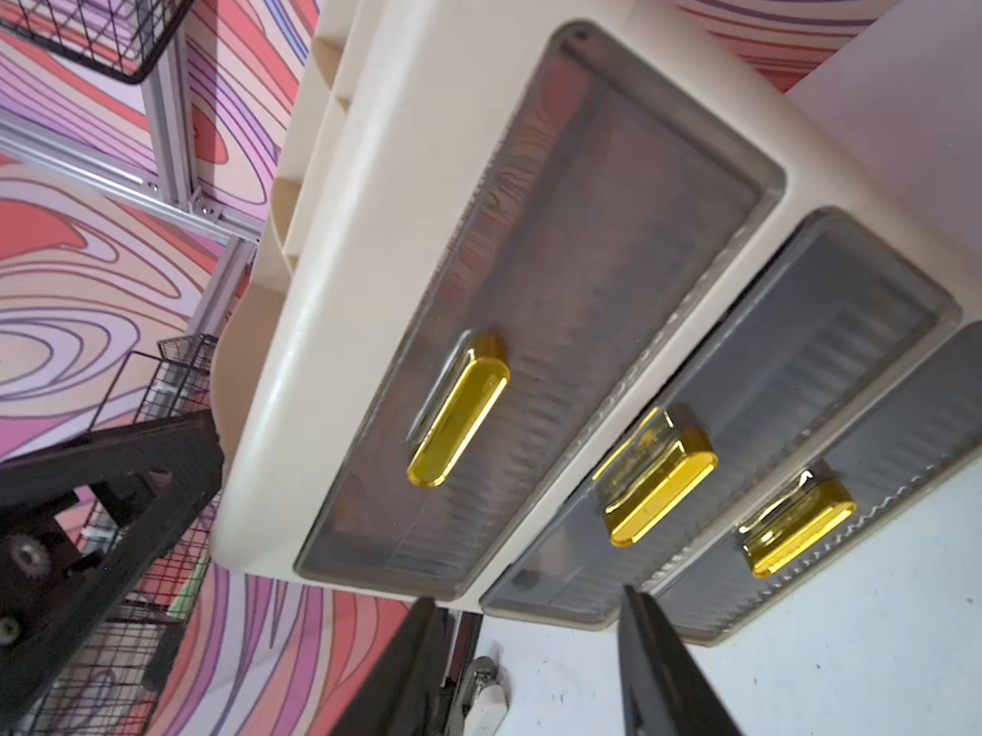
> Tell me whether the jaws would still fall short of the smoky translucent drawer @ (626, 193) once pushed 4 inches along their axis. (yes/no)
No
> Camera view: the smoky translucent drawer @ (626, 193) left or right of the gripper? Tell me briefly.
The smoky translucent drawer @ (626, 193)? right.
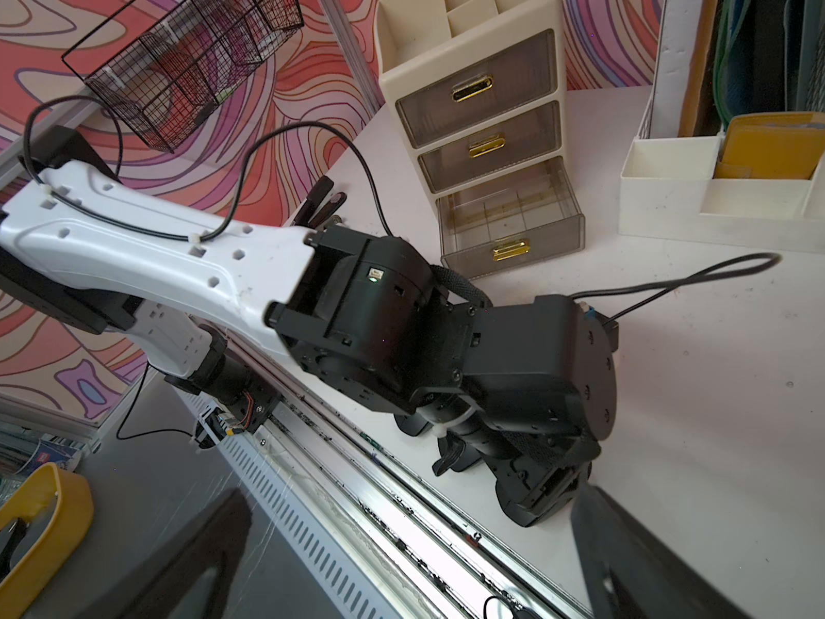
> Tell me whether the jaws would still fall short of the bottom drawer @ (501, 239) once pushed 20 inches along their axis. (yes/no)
No
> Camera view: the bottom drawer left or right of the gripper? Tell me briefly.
The bottom drawer? right.
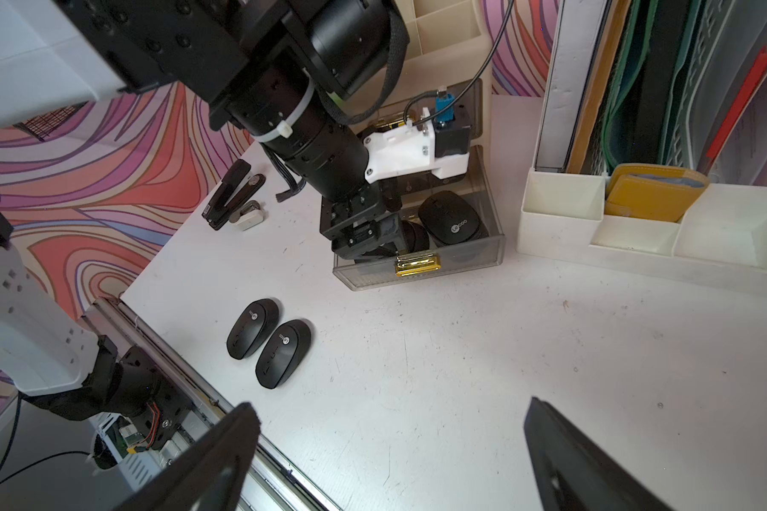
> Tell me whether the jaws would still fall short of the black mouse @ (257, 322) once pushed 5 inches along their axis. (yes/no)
Yes
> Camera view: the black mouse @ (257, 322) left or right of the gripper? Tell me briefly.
The black mouse @ (257, 322)? left.
